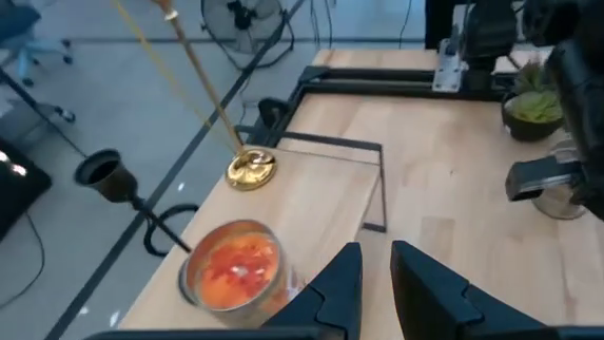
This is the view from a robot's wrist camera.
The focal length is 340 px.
The black holder at (105, 173) is on the left or the right of the end effector?
=> left
How much does the wrist need to advance for the fingertips to be even with the black holder at (105, 173)?
=> about 0.127 metres
